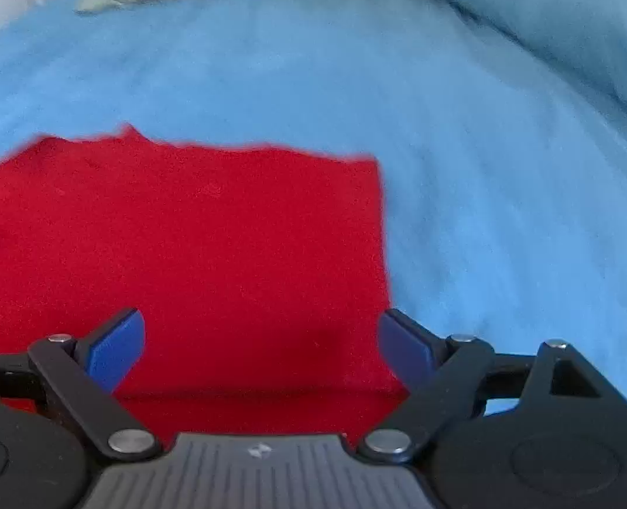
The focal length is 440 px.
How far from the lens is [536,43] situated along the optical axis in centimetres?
41.3

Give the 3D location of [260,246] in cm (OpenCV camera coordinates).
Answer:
(-2.6, -0.4, 20.8)

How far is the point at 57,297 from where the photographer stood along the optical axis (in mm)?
182

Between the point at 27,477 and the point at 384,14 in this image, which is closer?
the point at 27,477

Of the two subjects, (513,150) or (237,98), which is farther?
(237,98)

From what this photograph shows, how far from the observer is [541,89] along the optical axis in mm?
345

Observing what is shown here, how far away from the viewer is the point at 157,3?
2.828 feet

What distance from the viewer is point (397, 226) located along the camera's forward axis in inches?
8.78

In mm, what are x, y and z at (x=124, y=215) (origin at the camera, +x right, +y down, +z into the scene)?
(-106, -22, 228)

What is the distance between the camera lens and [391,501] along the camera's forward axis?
0.165 ft

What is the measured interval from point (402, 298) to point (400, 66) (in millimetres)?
303

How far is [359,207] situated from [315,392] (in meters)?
0.109

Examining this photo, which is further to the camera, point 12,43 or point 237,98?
point 12,43

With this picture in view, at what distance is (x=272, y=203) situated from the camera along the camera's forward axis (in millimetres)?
234

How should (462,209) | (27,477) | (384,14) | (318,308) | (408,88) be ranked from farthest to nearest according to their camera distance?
(384,14) > (408,88) > (462,209) > (318,308) > (27,477)

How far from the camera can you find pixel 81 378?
2.78 inches

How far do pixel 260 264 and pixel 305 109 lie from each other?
0.185 metres

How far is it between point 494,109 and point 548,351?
0.935 ft

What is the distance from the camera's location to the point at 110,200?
9.52 inches

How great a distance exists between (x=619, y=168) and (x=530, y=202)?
0.102 meters

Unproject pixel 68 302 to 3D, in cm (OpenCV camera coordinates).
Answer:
(-11.4, 2.5, 18.0)

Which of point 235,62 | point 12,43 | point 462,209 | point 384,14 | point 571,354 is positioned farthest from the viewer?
point 12,43

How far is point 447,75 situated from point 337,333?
30.9 cm
